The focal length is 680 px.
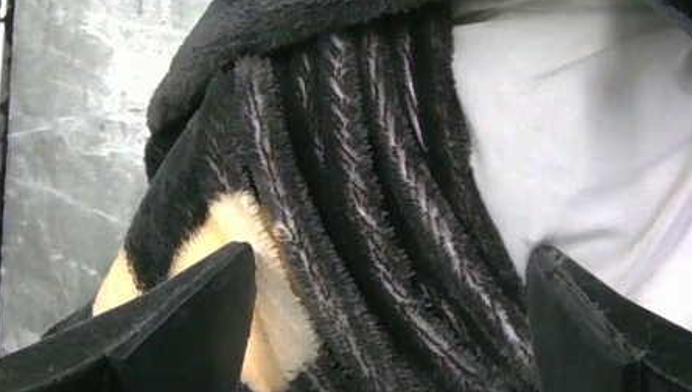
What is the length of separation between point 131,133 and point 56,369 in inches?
9.37

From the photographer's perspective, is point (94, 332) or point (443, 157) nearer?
point (94, 332)

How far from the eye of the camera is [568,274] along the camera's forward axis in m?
0.118

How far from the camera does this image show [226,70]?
0.173m

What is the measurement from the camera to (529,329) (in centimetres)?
13.9

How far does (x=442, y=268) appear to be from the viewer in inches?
5.82

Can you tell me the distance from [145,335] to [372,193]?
6.8 cm

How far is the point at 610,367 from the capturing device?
0.081m

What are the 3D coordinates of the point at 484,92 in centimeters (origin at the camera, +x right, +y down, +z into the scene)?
(3.1, -2.3, 14.6)

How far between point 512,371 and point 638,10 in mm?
82

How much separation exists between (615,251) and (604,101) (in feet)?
0.104

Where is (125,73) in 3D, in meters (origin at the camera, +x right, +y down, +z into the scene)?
(-0.097, -0.055, 0.311)

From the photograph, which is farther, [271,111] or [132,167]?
[132,167]

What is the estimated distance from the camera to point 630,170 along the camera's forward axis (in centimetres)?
13.4

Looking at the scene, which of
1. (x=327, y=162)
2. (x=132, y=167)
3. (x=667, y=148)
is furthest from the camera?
(x=132, y=167)

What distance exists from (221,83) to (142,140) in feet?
0.491

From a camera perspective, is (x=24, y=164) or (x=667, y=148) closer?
(x=667, y=148)

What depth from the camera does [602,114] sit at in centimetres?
13.5

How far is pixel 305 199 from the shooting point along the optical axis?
0.514ft

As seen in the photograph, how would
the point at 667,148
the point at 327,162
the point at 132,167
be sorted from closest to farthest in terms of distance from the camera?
1. the point at 667,148
2. the point at 327,162
3. the point at 132,167

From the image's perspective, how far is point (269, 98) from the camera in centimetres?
16.2

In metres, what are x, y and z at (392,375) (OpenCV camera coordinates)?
(0.011, 0.039, 0.148)
